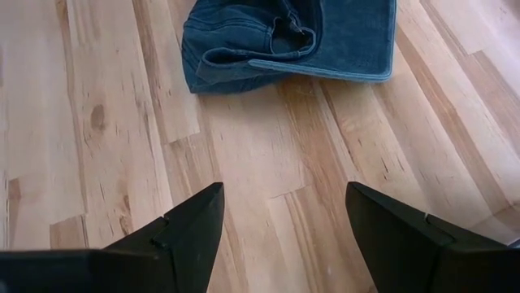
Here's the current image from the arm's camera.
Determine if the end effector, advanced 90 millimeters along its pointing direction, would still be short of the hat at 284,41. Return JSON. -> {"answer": true}
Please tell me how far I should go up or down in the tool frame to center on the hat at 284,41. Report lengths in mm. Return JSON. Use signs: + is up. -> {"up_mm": 64}
